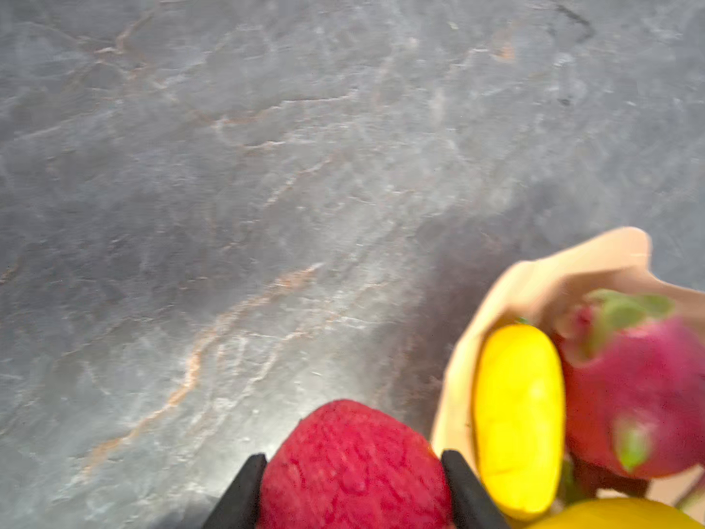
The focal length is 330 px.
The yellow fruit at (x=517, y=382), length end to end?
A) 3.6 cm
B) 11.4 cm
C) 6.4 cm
B
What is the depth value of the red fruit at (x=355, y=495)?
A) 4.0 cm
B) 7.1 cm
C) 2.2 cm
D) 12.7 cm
B
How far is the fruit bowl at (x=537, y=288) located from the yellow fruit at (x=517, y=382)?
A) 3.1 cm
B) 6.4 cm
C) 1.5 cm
B
